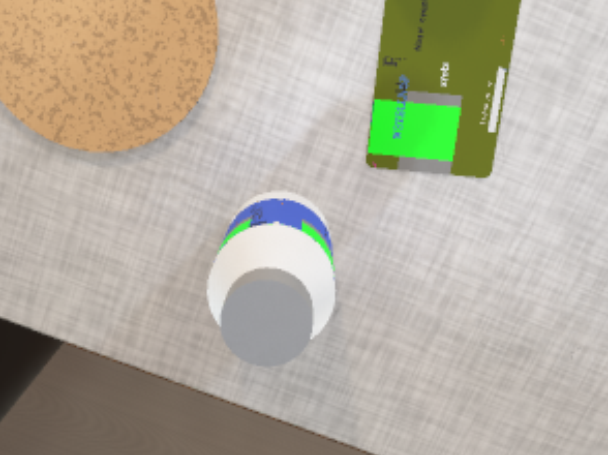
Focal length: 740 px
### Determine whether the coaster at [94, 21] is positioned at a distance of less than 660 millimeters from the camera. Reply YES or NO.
YES

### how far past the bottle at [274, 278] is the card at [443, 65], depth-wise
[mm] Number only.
73

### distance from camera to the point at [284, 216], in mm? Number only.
280

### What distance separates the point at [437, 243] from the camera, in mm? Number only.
327

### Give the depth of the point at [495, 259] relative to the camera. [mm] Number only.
329

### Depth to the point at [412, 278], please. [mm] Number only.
331

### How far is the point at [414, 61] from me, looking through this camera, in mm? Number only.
306

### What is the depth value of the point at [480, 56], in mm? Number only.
306

